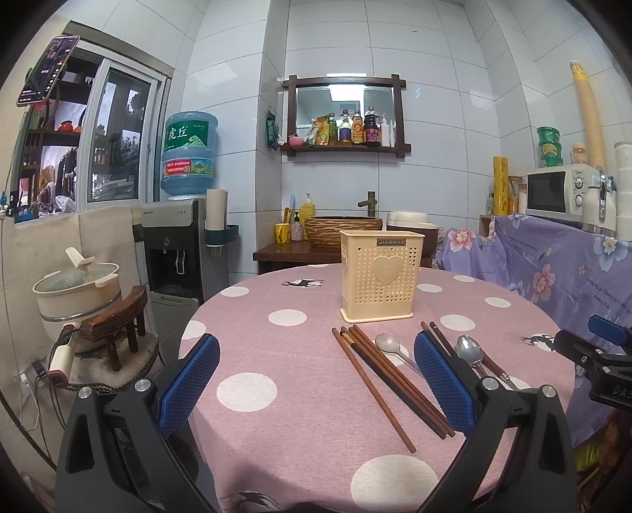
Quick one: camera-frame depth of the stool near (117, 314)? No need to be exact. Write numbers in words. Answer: Thirty-five centimetres
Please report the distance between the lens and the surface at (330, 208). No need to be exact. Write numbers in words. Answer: One hundred forty-three centimetres
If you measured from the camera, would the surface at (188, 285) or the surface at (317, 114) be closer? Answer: The surface at (188, 285)
